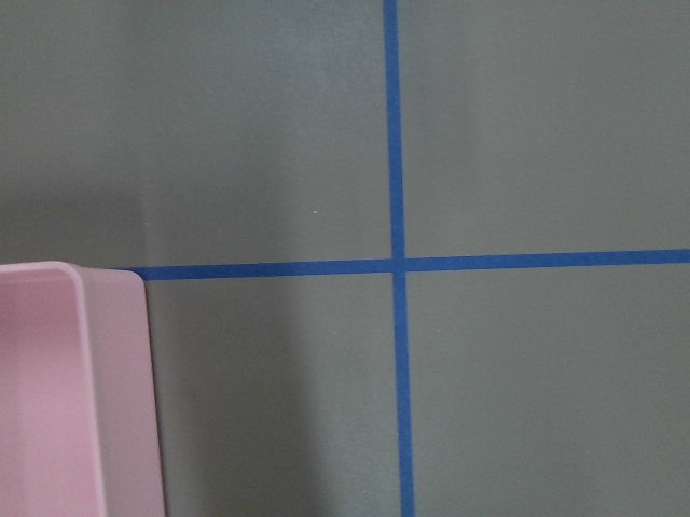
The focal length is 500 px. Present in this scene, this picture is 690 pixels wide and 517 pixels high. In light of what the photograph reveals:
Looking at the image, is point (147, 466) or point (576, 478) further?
point (576, 478)

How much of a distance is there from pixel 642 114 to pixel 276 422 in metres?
0.350

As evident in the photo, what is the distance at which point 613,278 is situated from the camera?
364 millimetres

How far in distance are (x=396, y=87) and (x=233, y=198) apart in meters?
0.144

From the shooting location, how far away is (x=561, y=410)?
36.7cm

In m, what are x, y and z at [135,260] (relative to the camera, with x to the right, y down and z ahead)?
(-0.157, 0.002, 0.370)

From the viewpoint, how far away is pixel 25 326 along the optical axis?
37.1 cm

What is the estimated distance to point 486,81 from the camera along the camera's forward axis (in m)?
0.362

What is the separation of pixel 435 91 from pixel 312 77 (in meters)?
0.090

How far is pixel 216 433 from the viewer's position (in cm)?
37.1

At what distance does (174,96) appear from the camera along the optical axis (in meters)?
0.367

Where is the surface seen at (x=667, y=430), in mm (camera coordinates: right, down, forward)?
(237, 128, 366)

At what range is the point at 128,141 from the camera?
369mm

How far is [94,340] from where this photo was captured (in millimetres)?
279

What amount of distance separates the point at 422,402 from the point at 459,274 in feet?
0.324

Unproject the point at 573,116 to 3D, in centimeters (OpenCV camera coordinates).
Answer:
(16.5, -10.2, 36.2)

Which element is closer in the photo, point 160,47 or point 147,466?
point 147,466

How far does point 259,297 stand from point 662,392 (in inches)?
12.00

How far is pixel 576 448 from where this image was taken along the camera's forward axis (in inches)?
14.45

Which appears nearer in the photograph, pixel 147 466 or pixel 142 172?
pixel 147 466

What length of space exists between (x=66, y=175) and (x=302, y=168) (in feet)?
0.580
